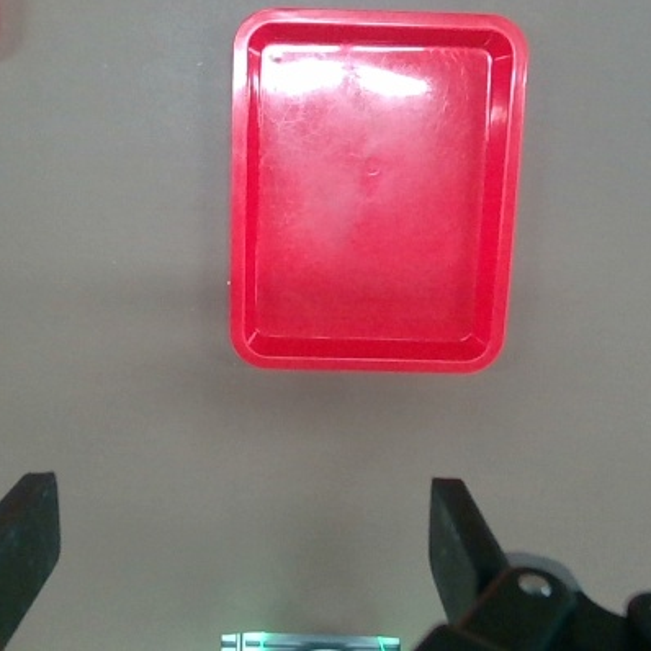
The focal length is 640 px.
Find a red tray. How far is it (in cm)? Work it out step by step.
Position in the image: (373, 193)
Edges: (371, 370), (380, 12)
Span in pixels = sqrt((380 - 371)^2 + (370 - 12)^2) = 358 px
Physical span: about 33.2 cm
Distance from the camera = focal length * physical span / span in pixels = 640 * 33.2 / 358 = 59.4 cm
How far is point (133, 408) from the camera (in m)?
0.65
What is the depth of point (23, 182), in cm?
61.3
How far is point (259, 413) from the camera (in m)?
0.66
